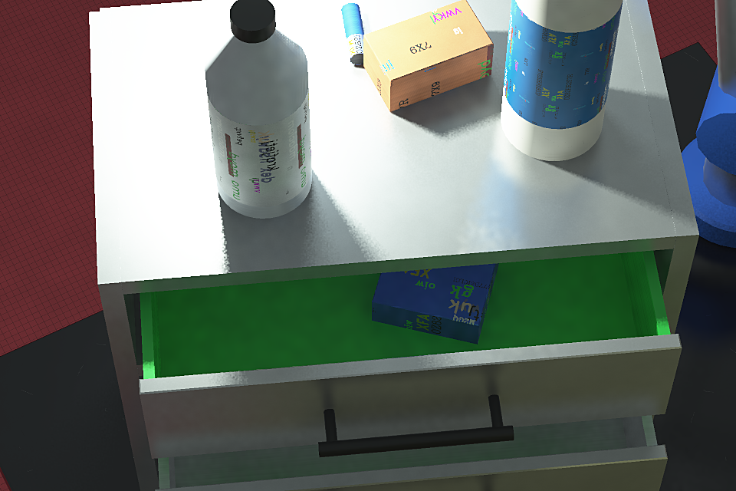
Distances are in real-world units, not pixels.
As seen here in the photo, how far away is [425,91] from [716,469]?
58.1 centimetres

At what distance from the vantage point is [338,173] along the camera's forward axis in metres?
1.508

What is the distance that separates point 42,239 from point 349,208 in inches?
61.13

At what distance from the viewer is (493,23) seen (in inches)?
62.39

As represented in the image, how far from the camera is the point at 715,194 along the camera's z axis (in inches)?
80.55

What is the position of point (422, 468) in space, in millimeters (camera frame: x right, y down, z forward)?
(41, 166, 1530)

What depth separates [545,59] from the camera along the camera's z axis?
141.7 cm

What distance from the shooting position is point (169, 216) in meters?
1.487

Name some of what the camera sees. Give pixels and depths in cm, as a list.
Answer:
- bottle [259,113]: 138.0 cm

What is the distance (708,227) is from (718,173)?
0.192ft

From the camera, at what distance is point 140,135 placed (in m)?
1.526

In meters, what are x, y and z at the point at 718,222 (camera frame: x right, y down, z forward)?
(0.347, -0.023, 2.035)

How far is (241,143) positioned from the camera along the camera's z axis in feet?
4.629

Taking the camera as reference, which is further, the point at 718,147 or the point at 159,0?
the point at 159,0

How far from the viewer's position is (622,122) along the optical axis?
1.533 meters

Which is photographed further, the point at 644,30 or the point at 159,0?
the point at 159,0

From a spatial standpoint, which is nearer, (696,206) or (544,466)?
(544,466)

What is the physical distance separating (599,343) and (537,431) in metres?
0.223
